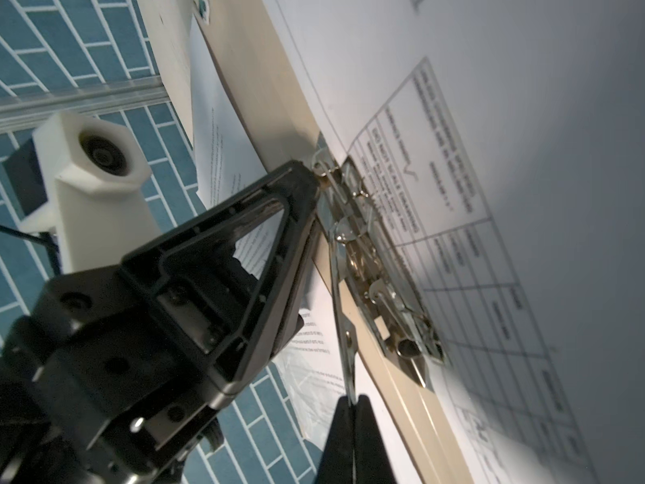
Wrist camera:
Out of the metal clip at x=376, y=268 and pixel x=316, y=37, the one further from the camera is the metal clip at x=376, y=268.
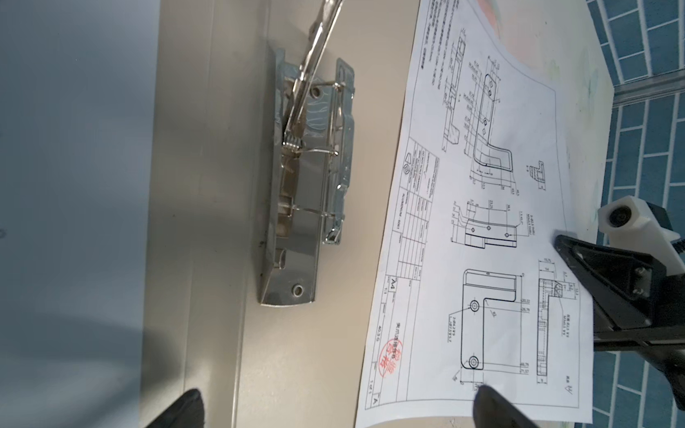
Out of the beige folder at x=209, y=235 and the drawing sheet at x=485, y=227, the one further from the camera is the drawing sheet.
